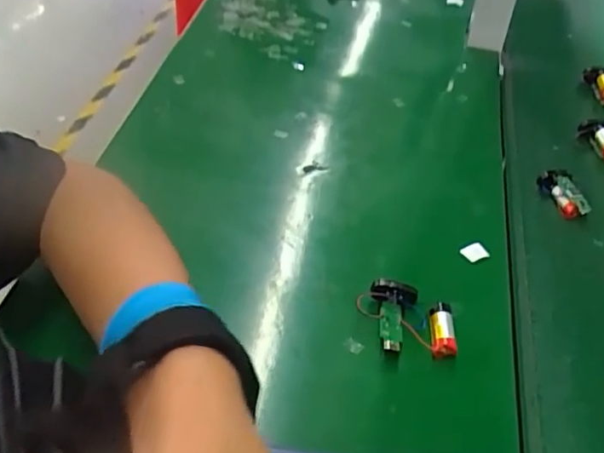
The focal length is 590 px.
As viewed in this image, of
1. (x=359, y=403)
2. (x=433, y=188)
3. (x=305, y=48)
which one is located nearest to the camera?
(x=359, y=403)

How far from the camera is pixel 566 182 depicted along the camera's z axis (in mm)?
508

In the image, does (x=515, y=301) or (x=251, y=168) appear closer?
(x=515, y=301)

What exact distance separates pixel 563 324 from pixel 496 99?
27.2 centimetres

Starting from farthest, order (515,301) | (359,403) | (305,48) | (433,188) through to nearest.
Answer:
(305,48) > (433,188) > (515,301) > (359,403)

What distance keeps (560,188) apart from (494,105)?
0.433ft

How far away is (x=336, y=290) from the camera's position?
43.2cm

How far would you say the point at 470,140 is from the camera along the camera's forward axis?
559 millimetres

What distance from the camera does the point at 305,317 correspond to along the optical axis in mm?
418

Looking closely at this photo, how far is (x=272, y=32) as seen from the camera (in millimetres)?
648

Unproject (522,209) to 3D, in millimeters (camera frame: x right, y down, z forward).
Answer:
(194, -15, 508)

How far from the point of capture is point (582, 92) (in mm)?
636

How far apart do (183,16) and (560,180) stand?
1116 millimetres

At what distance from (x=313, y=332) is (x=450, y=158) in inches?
8.91

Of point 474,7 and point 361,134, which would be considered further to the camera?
point 474,7

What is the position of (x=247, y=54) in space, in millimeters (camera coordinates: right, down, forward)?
(-56, -180, 625)

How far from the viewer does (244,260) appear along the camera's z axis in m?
0.44

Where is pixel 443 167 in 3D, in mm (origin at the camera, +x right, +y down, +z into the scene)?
(128, -54, 526)

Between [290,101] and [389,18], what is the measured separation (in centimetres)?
25.5

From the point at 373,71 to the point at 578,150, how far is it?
22.8cm

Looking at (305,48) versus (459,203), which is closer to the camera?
(459,203)

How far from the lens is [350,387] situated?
381 millimetres

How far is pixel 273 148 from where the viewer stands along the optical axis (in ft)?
1.74
